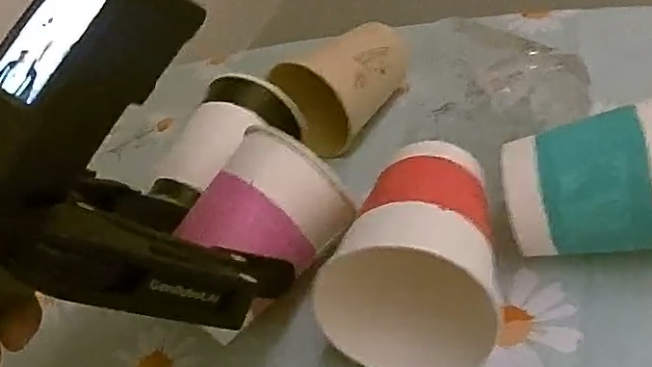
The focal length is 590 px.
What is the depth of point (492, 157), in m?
0.328
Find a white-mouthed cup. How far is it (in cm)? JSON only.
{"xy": [404, 296], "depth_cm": 22.2}
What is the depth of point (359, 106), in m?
0.355
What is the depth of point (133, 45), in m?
0.167
